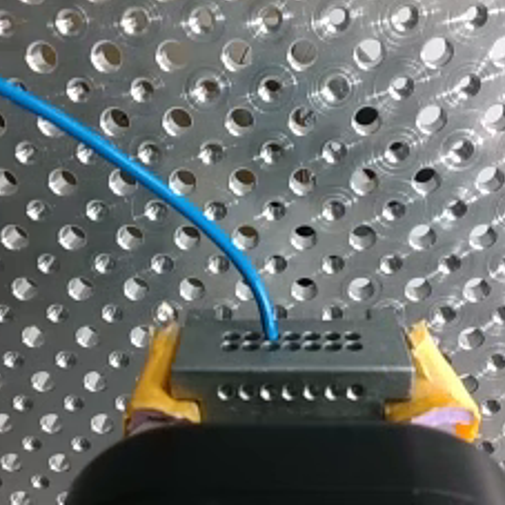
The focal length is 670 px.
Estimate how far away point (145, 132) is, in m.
0.215
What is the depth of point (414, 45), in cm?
20.1
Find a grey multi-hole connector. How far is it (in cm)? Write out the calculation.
Pixel: (325, 374)
Edge pixels: (172, 368), (412, 366)
Span in pixels = √((412 - 172)² + (368 - 366)²) = 240 px
Real span ≈ 4.1 cm
Depth = focal length × real span / span in pixels = 670 × 4.1 / 240 = 11.4 cm
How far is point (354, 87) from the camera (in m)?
0.207
